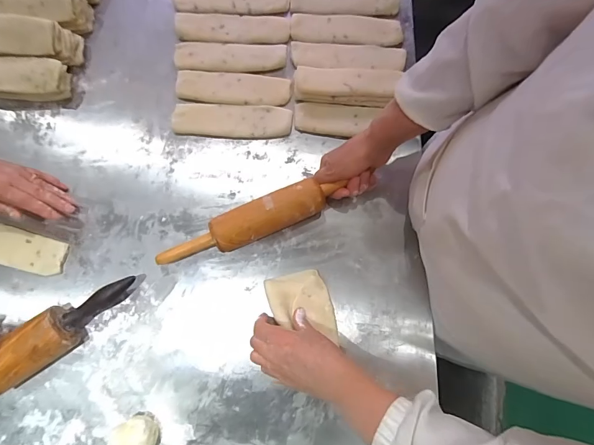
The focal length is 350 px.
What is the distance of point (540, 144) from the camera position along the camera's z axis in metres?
0.214

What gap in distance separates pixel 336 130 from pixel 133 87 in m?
0.356

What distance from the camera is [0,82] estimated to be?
521mm

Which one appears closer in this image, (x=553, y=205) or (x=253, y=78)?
(x=553, y=205)

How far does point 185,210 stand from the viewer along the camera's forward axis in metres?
0.538

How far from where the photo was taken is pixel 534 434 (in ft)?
1.014

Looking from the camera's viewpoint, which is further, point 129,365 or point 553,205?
point 129,365

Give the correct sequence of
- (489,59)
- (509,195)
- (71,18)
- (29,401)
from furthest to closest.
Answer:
(71,18), (29,401), (489,59), (509,195)

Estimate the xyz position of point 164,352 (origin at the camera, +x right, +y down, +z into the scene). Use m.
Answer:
(-0.191, 0.187, 0.495)

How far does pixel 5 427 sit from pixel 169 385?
228 millimetres

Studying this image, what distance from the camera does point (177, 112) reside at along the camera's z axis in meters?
0.568

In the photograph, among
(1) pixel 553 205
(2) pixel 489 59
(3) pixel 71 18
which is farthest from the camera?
(3) pixel 71 18

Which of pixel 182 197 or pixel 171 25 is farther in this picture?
pixel 171 25

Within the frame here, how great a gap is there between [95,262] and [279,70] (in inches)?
17.03

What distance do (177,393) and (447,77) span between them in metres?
0.526

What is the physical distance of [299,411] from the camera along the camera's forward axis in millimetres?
489

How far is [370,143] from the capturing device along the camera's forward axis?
465 millimetres

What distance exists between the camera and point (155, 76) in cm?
59.4

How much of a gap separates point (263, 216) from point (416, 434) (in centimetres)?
29.8

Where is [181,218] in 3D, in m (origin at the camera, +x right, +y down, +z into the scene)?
(-0.182, -0.006, 0.534)

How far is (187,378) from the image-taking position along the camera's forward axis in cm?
49.5

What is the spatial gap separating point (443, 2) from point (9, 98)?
1.218 m

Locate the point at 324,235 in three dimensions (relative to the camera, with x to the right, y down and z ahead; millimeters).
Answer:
(40, 20, 543)
